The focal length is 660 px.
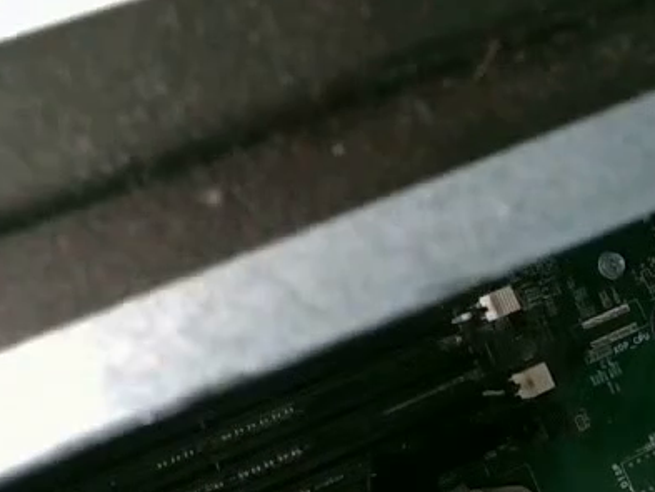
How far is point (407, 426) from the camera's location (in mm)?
171

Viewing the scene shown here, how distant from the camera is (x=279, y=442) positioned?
0.560ft

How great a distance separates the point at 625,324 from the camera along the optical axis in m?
0.181

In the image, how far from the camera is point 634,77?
32 millimetres

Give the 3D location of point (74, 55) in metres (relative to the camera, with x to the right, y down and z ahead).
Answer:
(-0.011, -0.009, 0.030)

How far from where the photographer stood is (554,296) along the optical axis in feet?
0.595

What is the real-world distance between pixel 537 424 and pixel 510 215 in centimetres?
15.8

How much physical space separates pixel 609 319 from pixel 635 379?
18 millimetres

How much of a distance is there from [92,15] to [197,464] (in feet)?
0.509

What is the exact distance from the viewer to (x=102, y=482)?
0.551 ft

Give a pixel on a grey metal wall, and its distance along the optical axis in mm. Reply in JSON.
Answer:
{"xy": [330, 144], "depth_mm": 31}

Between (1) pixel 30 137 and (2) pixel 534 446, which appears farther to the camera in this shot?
(2) pixel 534 446

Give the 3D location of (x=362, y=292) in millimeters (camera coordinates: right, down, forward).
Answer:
(2, 2, 30)

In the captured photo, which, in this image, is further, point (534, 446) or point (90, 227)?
point (534, 446)

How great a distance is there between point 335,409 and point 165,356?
0.148 metres

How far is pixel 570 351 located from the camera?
0.587 feet

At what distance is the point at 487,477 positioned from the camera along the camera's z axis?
0.564 ft
